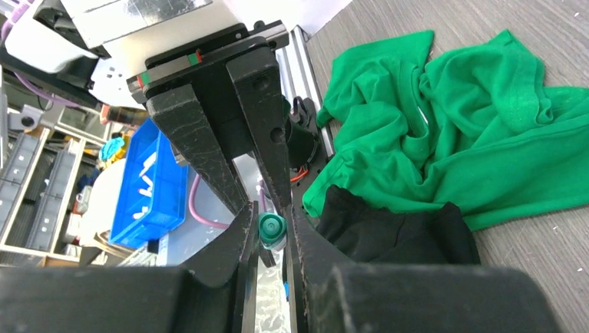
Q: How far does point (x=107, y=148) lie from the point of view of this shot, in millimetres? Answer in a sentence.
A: Along the camera's viewing axis, point (x=107, y=148) is 3794 mm out.
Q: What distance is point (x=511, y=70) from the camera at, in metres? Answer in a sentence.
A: The distance between the lens and point (x=511, y=70) is 0.309 m.
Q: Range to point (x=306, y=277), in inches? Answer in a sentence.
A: In camera coordinates, point (x=306, y=277) has a depth of 2.7 in.
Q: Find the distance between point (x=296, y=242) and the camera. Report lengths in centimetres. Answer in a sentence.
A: The estimated depth of point (x=296, y=242) from the camera is 9.6 cm.
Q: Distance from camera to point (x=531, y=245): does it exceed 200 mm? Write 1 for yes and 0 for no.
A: 1
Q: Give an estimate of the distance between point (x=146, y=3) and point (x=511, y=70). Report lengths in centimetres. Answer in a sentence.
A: The segment joining point (x=146, y=3) and point (x=511, y=70) has a length of 32.3 cm.
